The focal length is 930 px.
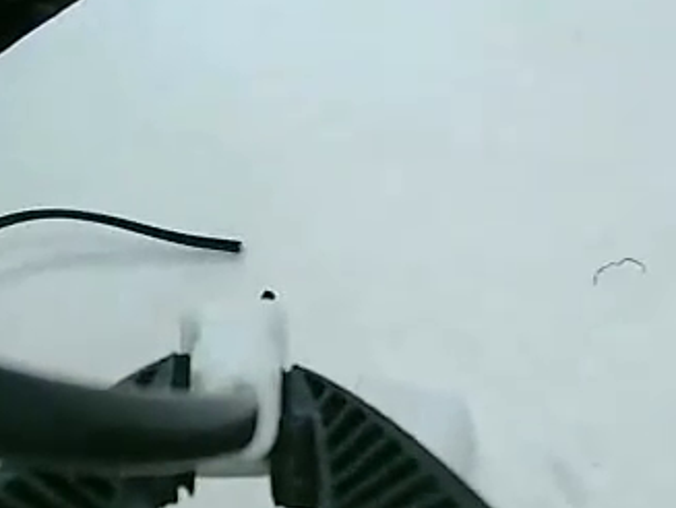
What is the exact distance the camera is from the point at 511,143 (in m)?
0.304

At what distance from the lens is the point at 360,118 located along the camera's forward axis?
333 millimetres

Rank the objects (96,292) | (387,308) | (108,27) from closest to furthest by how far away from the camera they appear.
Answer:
(387,308)
(96,292)
(108,27)

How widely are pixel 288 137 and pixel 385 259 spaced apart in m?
0.071

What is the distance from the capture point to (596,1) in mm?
326

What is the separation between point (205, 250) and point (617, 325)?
0.455 ft

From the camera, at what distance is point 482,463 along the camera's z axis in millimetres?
248

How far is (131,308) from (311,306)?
67 millimetres

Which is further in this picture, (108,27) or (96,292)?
(108,27)

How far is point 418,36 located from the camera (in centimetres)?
34.6

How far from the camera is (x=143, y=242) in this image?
334mm

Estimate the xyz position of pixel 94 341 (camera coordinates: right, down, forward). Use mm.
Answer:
(-84, 30, 315)

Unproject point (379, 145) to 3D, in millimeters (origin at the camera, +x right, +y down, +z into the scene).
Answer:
(14, -37, 323)

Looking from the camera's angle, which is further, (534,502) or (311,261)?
(311,261)

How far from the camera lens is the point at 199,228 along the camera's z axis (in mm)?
328

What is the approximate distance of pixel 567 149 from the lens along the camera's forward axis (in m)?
0.295

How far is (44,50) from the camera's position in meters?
0.421

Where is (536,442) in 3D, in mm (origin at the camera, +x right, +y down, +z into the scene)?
(51, 49, 246)

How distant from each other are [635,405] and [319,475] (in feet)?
0.512

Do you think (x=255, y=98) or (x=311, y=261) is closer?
(x=311, y=261)

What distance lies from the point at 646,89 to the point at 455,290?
88mm

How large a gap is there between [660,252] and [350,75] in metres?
0.134

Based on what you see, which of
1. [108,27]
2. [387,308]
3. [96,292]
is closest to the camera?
[387,308]
